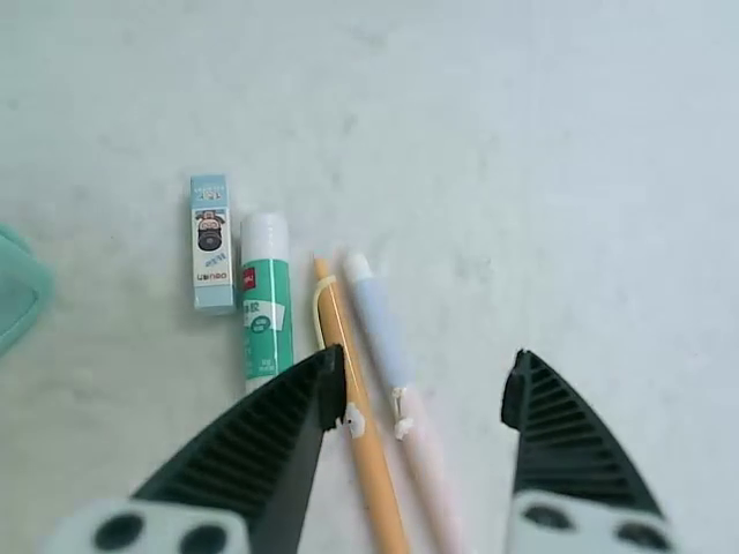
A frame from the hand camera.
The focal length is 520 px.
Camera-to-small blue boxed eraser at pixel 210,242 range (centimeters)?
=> About 23.3 cm
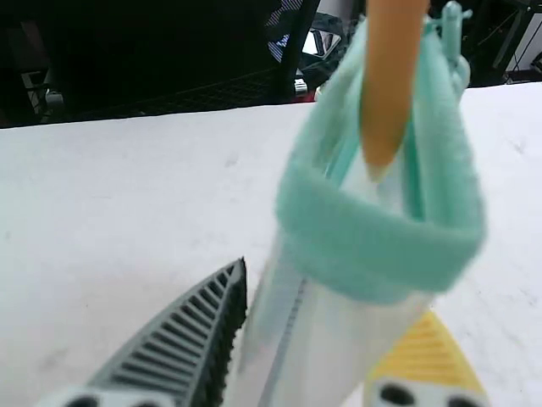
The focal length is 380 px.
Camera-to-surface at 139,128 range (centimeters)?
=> About 38.5 cm
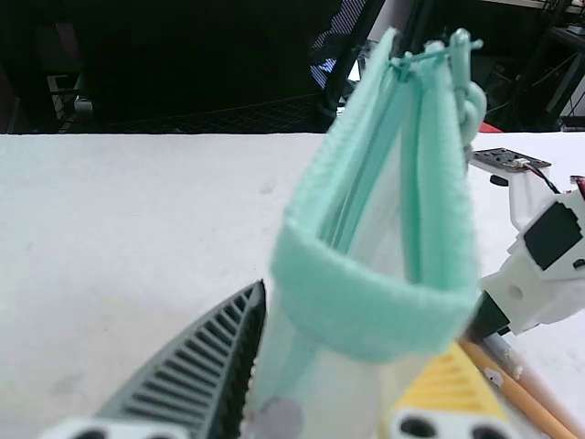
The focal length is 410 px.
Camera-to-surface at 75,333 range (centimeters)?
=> About 25.7 cm
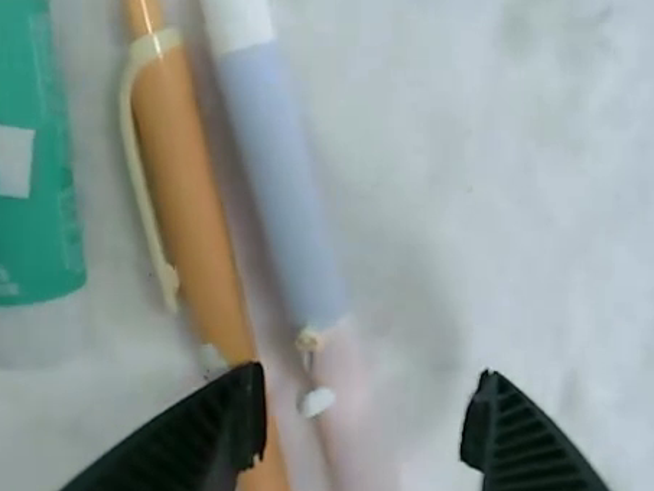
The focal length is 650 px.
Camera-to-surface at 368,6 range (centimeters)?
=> About 12.2 cm
